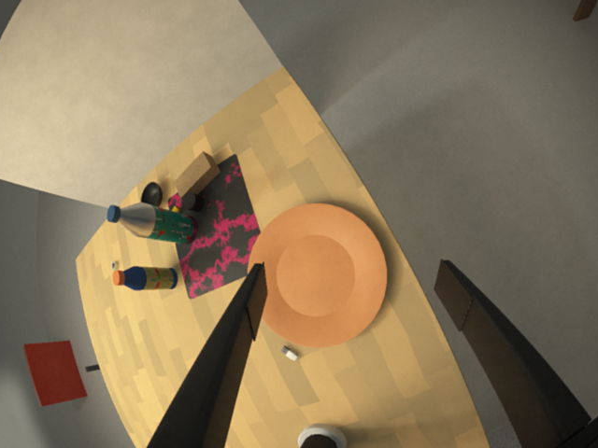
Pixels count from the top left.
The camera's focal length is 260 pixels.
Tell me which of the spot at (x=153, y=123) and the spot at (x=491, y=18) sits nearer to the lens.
The spot at (x=153, y=123)

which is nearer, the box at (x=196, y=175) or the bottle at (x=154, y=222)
The bottle

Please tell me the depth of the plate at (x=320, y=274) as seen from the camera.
Roughly 17 in

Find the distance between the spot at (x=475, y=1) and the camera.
Roughly 40 in

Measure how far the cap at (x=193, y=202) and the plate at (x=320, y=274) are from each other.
Roughly 12 in

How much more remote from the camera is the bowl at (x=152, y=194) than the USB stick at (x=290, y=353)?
Roughly 8 in

